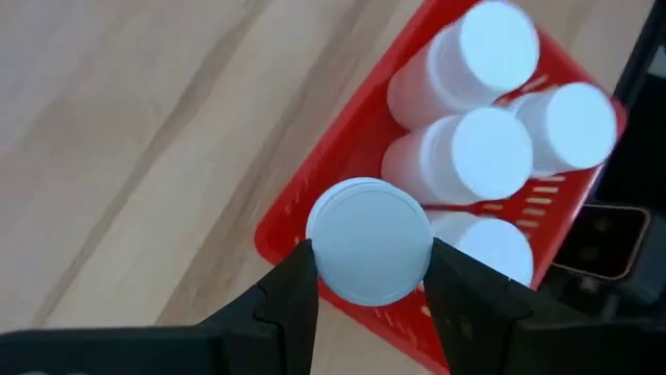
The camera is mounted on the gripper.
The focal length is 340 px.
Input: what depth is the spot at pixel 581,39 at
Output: 23.0 cm
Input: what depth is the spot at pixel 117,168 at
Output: 16.6 cm
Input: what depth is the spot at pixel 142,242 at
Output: 16.8 cm
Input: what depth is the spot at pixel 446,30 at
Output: 13.6 cm
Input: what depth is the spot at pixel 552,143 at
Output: 13.5 cm
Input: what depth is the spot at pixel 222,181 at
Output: 17.7 cm
